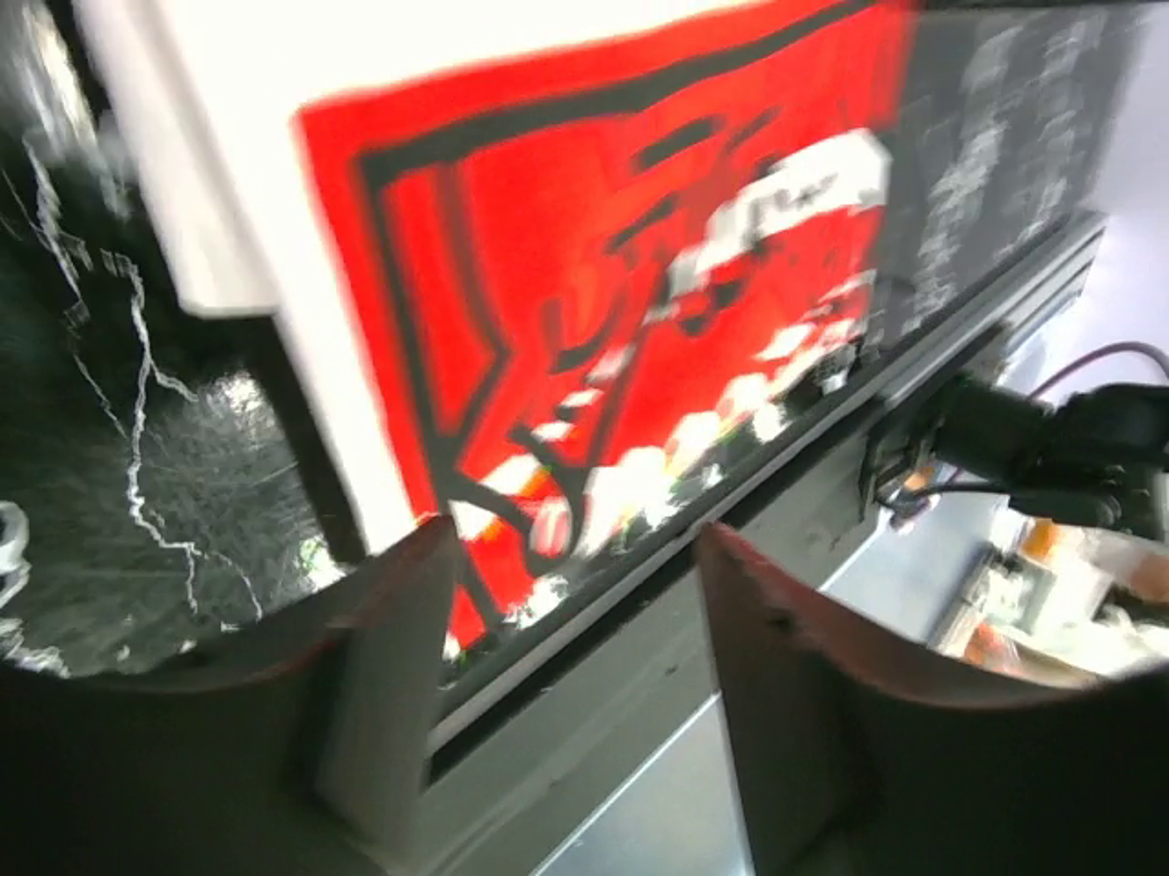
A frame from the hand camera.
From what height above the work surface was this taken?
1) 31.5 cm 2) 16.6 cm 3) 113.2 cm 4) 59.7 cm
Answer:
2) 16.6 cm
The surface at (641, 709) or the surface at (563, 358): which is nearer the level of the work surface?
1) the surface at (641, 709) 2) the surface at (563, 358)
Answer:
1) the surface at (641, 709)
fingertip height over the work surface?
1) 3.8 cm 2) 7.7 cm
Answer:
2) 7.7 cm
